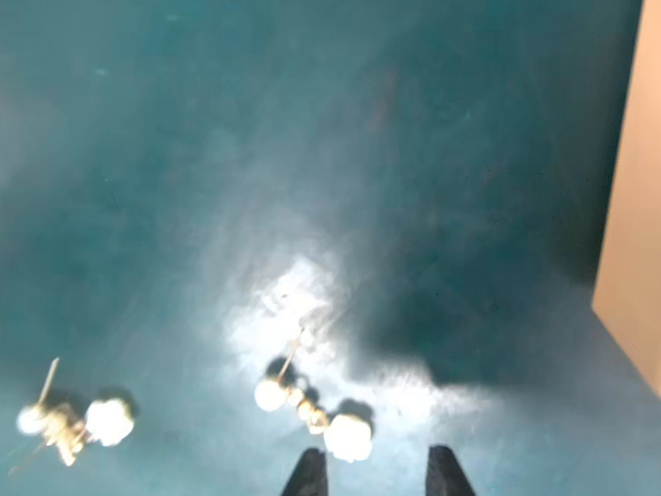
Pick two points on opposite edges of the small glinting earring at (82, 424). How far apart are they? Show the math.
Physical size ≈ 2.6 cm
Endpoints: (39, 396), (114, 444)
Apparent size = √((114 - 39)² + (444 - 396)²) = 89 px
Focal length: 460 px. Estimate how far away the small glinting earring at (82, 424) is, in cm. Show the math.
Depth = focal length × physical size / apparent size = 460 × 2.6 / 89 = 13.4 cm
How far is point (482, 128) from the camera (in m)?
0.102
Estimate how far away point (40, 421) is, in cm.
13.3
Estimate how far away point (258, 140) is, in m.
0.109
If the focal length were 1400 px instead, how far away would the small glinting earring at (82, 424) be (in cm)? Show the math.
Depth = focal length × physical size / apparent size = 1400 × 2.6 / 89 = 40.9 cm
